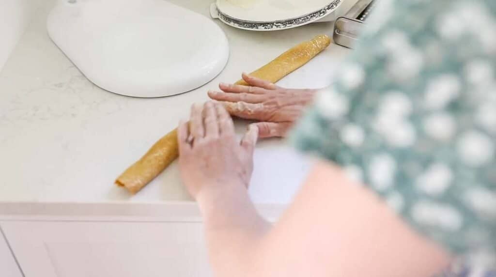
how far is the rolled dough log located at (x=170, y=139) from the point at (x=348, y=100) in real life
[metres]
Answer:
0.58
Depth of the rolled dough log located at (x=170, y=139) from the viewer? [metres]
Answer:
1.34
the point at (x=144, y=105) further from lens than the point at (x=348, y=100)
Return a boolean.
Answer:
True
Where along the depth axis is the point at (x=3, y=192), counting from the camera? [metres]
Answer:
1.30
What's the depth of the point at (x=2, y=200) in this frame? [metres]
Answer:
1.29
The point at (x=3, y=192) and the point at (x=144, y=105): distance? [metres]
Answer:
0.32
